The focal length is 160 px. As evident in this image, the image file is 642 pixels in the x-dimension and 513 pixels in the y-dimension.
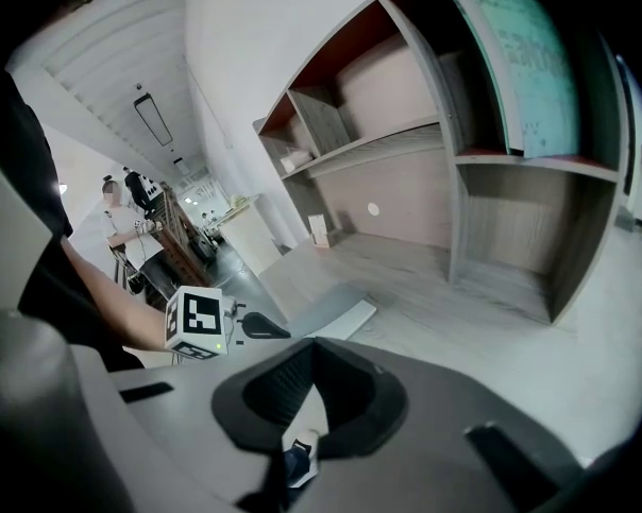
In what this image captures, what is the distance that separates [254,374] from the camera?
0.197 feet

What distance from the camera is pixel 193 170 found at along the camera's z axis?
3430 millimetres

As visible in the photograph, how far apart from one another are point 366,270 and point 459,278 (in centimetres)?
25.8

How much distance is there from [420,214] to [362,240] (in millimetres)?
251

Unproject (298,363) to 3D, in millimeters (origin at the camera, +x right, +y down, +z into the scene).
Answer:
(-13, 64, 84)

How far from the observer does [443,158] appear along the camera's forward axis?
10.90 inches

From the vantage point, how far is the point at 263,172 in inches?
42.21

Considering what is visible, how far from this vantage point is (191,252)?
2609 millimetres

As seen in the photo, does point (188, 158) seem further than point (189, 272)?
Yes

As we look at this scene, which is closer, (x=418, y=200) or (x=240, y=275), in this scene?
(x=418, y=200)

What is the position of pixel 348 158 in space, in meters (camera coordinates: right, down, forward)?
(0.088, -0.314, 0.469)

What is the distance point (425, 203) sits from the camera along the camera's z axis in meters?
0.38

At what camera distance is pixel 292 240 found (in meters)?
1.56

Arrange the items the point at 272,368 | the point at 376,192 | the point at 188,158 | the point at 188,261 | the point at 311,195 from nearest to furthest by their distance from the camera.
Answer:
the point at 272,368 < the point at 376,192 < the point at 311,195 < the point at 188,261 < the point at 188,158

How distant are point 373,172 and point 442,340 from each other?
46.9cm

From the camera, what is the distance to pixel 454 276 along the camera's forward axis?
0.30 meters

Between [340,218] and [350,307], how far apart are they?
461mm
